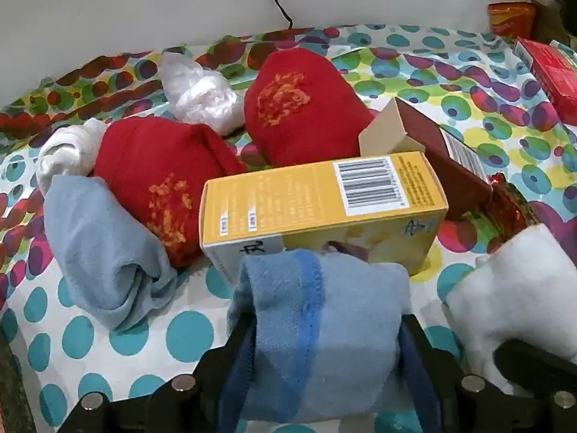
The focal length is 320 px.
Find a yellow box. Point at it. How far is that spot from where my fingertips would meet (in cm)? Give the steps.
Where the fingertips would meet: at (325, 316), depth ~ 13.1 cm
Yellow box: at (382, 208), depth ~ 10.7 cm
Ahead = object depth - fingertip depth = 10.7 - 13.1 = -2.4 cm
Right of the fingertips ~ 1.9 cm
Down from the fingertips ~ -4.3 cm
Total distance = sqrt(ahead**2 + right**2 + down**2) = sqrt((-2.4)**2 + 1.9**2 + (-4.3)**2) = 5.3 cm
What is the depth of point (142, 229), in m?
0.119
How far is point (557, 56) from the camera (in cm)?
22.8
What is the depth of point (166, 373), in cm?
12.2
